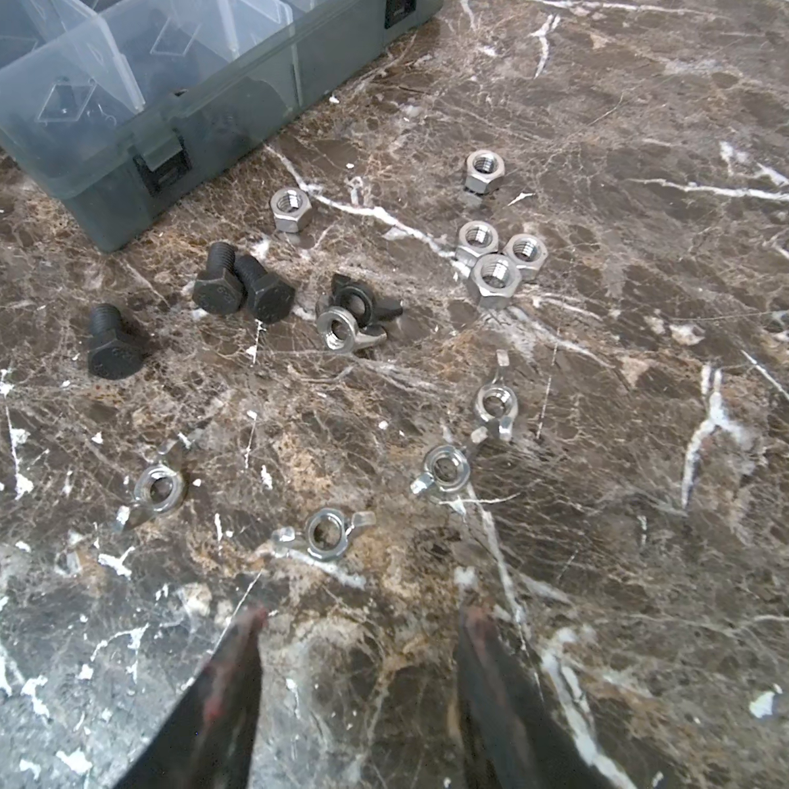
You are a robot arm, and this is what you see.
Q: Question for the scene: gripper goes 10 centimetres ahead in its facing direction — is the silver nut at (483, 166) still beyond it?
A: Yes
Q: Question for the scene: gripper goes 7 centimetres ahead in its facing direction — is the stray nut at (496, 275) still beyond it?
A: Yes
Q: How far is the stray nut at (496, 275) laterally from where the fingertips are? Use cm. Round it. Don't use digits.
A: Right seven centimetres
